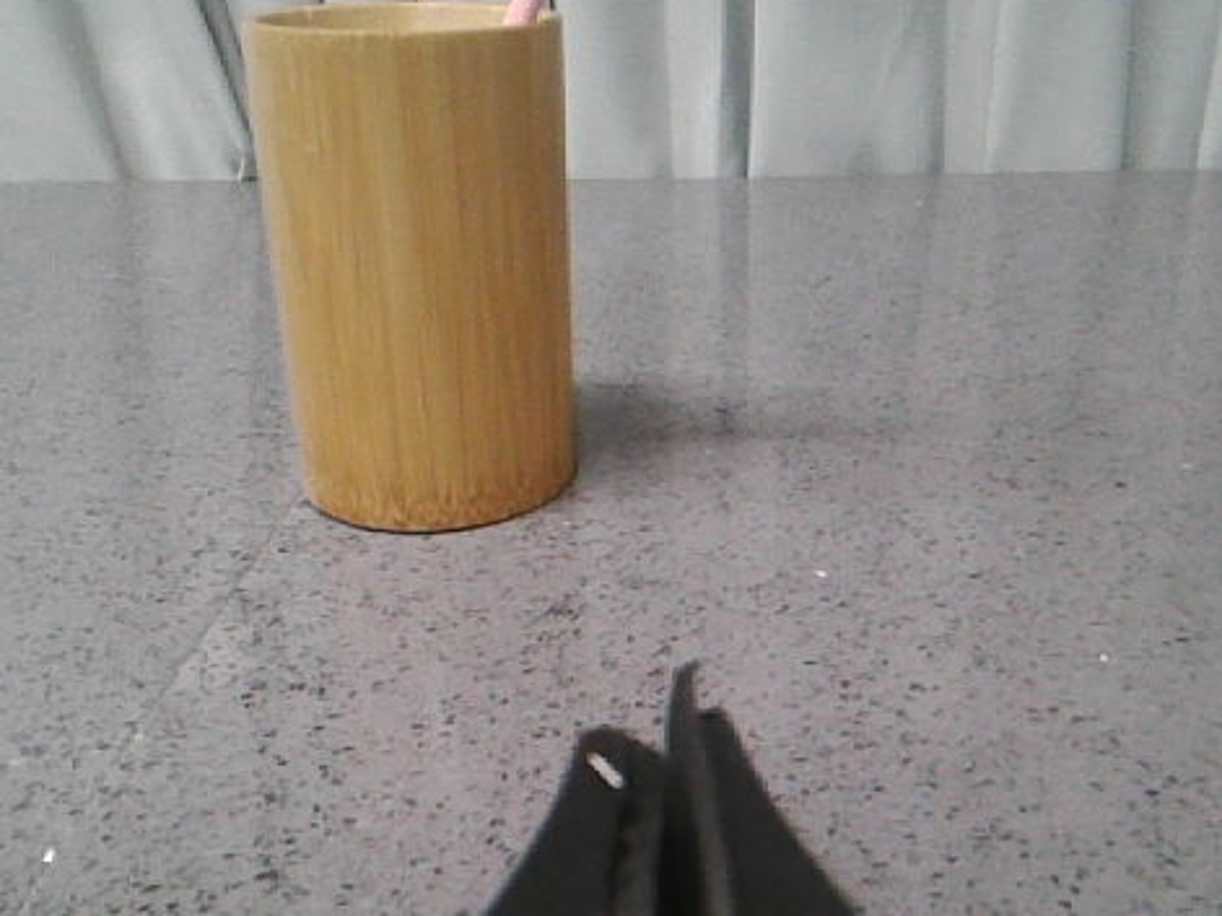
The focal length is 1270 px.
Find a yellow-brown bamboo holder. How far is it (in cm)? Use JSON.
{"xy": [403, 118], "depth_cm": 30.0}
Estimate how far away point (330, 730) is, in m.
0.268
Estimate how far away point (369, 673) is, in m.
0.287
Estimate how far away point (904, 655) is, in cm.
28.8
